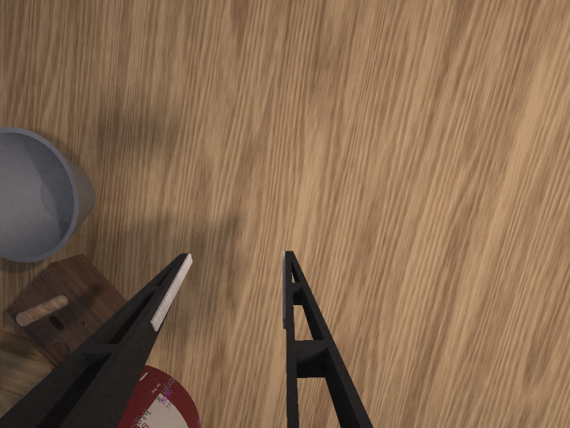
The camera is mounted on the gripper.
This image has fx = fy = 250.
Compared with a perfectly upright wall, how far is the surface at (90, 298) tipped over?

1°

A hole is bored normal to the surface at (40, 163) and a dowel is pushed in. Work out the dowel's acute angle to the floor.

32°

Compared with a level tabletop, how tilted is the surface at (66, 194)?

0°

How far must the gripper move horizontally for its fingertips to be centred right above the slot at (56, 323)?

185 mm

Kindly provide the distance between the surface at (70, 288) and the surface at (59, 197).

78 mm

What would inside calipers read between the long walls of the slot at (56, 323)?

7 mm

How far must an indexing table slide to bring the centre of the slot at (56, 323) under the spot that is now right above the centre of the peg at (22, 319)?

20 mm

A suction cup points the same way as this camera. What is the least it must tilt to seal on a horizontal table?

8°

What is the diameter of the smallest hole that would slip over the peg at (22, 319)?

10 mm

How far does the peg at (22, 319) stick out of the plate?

28 mm

